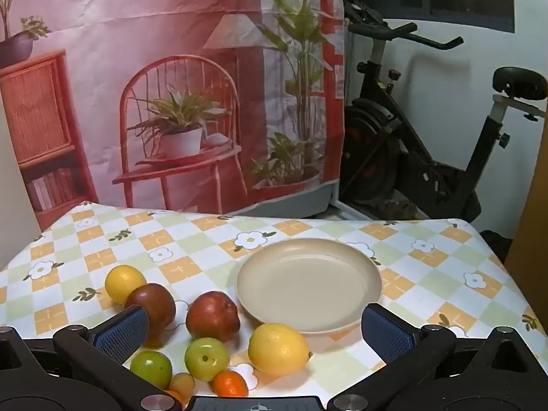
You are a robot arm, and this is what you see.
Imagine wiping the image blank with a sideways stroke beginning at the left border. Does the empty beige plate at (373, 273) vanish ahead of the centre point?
No.
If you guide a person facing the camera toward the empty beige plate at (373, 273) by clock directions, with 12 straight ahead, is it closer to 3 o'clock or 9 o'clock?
9 o'clock.
